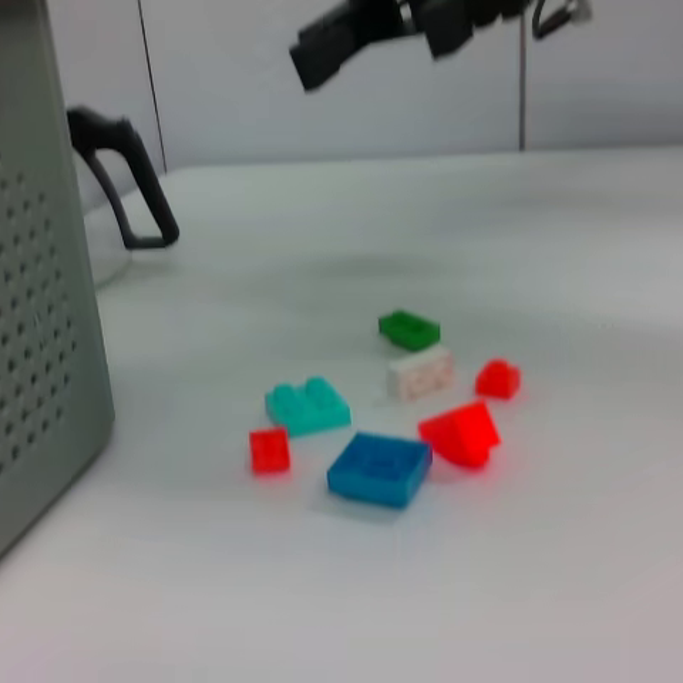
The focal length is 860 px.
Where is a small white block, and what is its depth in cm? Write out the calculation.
Location: (421, 373)
Opposite edges: (388, 386), (453, 361)
Size in the image = sqrt((453 - 388)^2 + (386 - 361)^2) = 70 px
Physical size: about 3.4 cm
Depth = focal length * physical size / size in the image = 860 * 3.4 / 70 = 41.8 cm
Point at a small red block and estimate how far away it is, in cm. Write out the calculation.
Location: (271, 451)
Opposite edges: (268, 429), (272, 473)
Size in the image = sqrt((272 - 268)^2 + (473 - 429)^2) = 44 px
Physical size: about 1.8 cm
Depth = focal length * physical size / size in the image = 860 * 1.8 / 44 = 35.2 cm
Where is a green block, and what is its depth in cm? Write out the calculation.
Location: (413, 333)
Opposite edges: (379, 320), (438, 342)
Size in the image = sqrt((438 - 379)^2 + (342 - 320)^2) = 63 px
Physical size: about 3.3 cm
Depth = focal length * physical size / size in the image = 860 * 3.3 / 63 = 45.0 cm
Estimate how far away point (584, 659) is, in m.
0.25
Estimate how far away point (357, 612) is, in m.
0.28
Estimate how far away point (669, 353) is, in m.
0.41
